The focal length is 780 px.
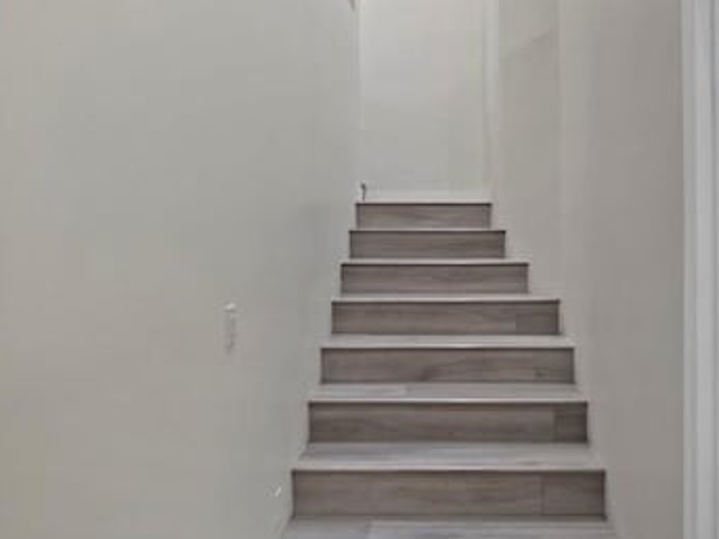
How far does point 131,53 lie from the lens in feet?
4.73

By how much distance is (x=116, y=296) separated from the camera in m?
1.41

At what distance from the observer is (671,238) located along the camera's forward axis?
1.96 meters

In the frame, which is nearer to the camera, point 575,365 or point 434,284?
point 575,365

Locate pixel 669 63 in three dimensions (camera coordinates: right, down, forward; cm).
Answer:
(81, -54, 193)

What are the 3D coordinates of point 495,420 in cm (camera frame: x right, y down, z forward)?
(56, 61, 317)

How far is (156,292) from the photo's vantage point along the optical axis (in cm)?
158

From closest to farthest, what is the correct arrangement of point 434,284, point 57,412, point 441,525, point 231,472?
point 57,412, point 231,472, point 441,525, point 434,284

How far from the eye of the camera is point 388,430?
3219 mm

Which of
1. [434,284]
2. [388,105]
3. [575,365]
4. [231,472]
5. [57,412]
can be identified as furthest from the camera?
[388,105]

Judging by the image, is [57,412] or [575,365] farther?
[575,365]

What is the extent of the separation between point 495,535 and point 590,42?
1867mm

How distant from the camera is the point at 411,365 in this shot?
11.5 ft

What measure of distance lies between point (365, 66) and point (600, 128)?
367 cm

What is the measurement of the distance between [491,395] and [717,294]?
1.57 m

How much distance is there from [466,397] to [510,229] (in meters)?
1.54

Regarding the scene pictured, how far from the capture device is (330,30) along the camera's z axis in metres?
3.81

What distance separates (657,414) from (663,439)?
8 cm

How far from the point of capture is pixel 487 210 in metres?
5.00

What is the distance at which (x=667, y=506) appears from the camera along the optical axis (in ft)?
6.83

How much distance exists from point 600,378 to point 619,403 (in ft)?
0.95

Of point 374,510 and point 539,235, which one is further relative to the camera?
point 539,235

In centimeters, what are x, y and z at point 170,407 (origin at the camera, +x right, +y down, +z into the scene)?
(-39, 28, 169)
